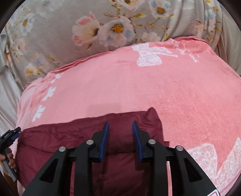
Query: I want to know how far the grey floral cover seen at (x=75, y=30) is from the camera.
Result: 13.7 inches
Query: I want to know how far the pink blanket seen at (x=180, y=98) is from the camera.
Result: 7.9 inches
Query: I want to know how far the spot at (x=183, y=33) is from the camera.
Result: 15.4 inches
